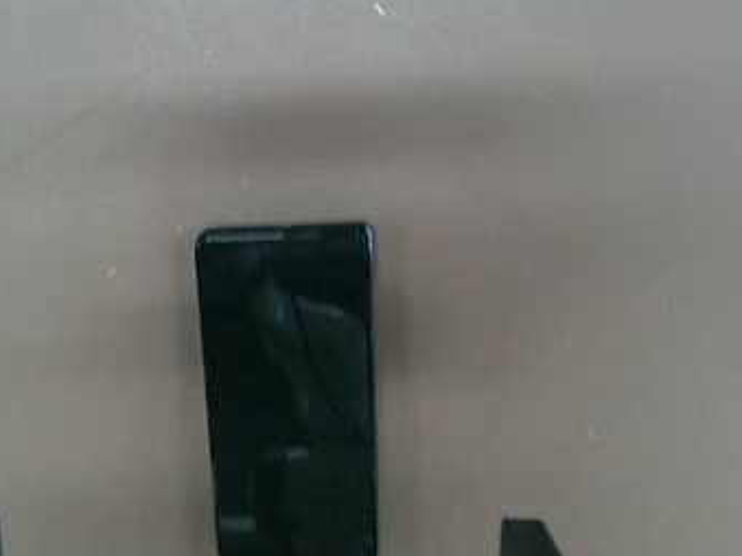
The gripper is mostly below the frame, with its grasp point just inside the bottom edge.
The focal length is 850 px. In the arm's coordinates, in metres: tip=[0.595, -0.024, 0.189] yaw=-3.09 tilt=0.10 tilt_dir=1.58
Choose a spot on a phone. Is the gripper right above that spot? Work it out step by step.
Phone: pixel (281, 290)
Going straight down, the gripper lands at: (284, 283)
Offset right in the picture ≈ -0.001 m
Offset up in the picture ≈ -0.003 m
Picture right, in the arm's axes = (cos(yaw), sin(yaw)) = (cos(-3.09), sin(-3.09)) = (-0.999, -0.052)
Picture up, in the arm's axes = (-sin(yaw), cos(yaw)) = (0.052, -0.999)
Move = offset right · picture right + offset up · picture up = -0.001 · (-0.999, -0.052) + (-0.003) · (0.052, -0.999) = (0.001, 0.003) m
Target = tip + move = (0.595, -0.024) + (0.001, 0.003) = (0.596, -0.021) m
Length of the move = √(0.001² + 0.003²) = 0.003 m
Lined up (within 0.02 m)? 0.003 < 0.02, so yes
